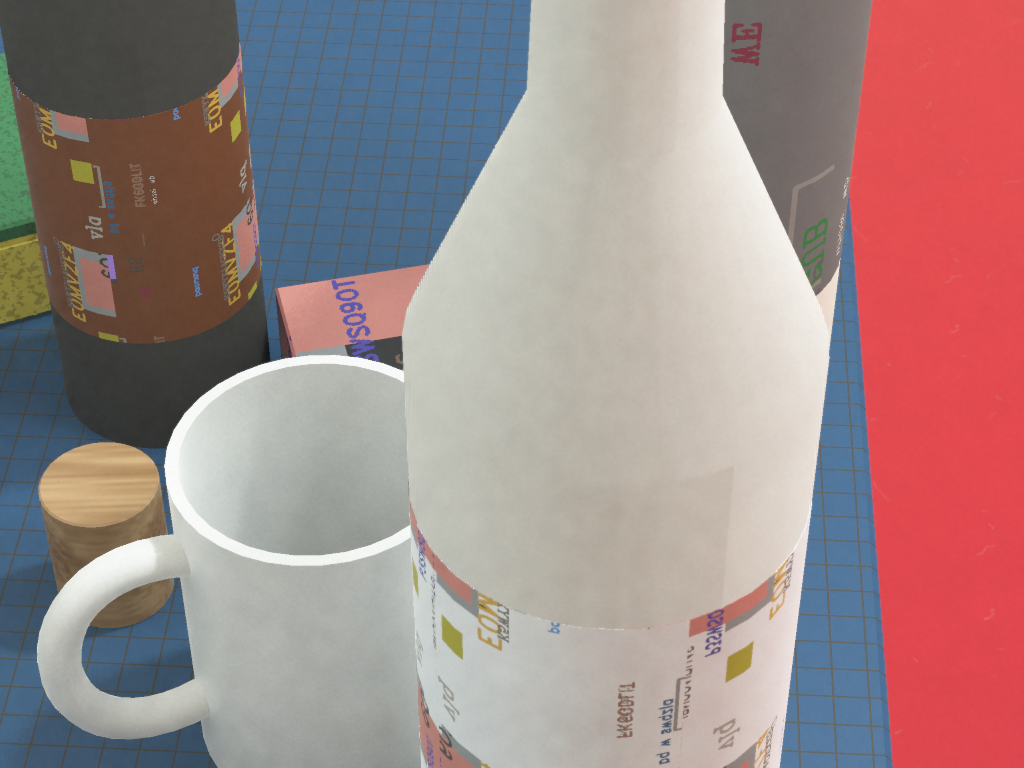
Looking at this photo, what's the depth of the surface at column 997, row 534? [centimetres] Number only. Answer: 185.9
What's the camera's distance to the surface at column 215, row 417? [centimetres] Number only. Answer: 54.5
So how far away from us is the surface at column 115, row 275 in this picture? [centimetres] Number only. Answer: 61.5
